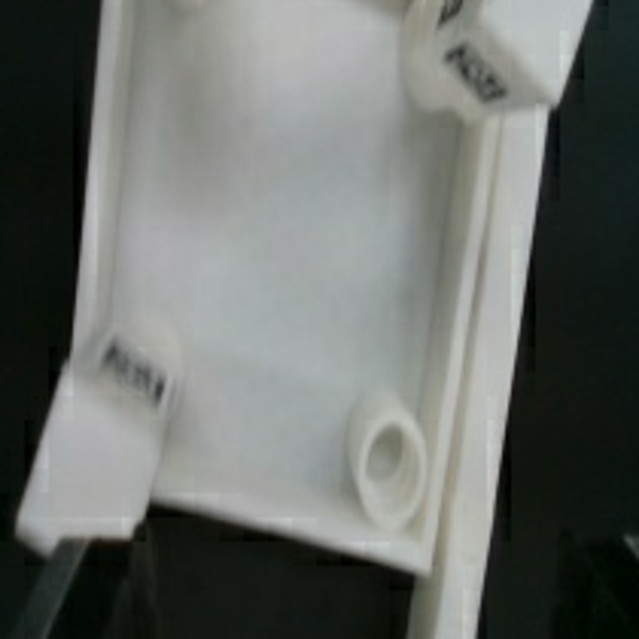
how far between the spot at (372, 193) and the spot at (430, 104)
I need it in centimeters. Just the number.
3.5

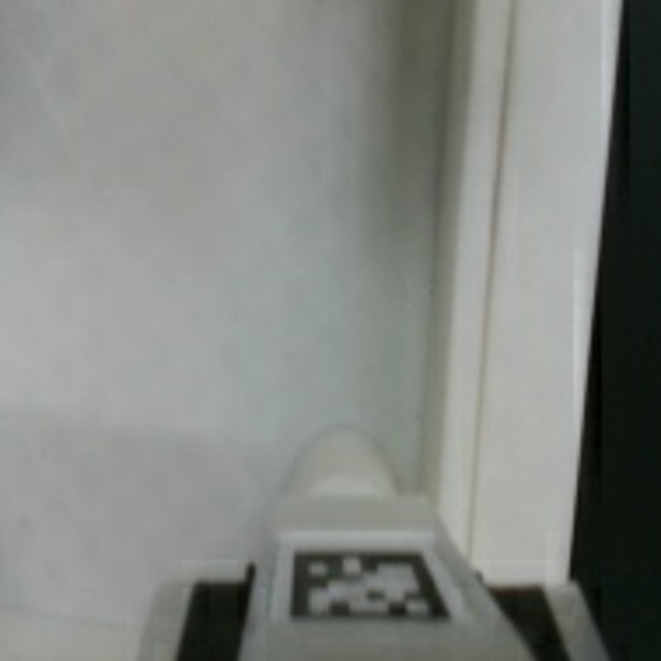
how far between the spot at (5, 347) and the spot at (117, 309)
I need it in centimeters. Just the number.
3.0

